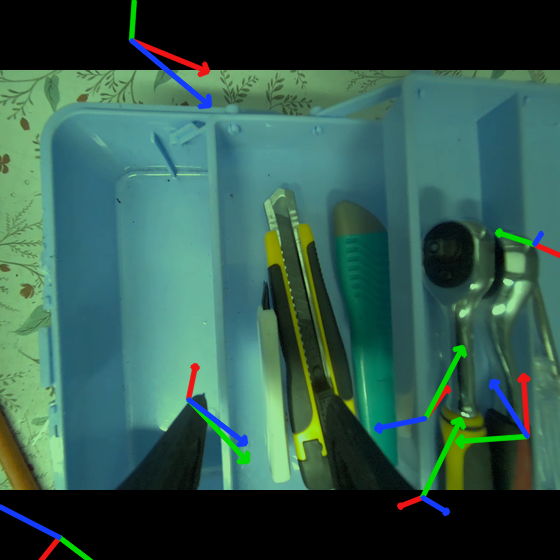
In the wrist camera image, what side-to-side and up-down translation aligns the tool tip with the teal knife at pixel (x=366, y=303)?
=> right: 2.3in, up: 0.4in
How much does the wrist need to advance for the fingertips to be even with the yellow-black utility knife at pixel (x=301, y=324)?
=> 1.8in
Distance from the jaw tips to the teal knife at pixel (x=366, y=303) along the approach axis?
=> 2.1in
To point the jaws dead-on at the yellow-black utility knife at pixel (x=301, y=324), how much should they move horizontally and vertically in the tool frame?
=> right: 0.8in, up: 0.2in
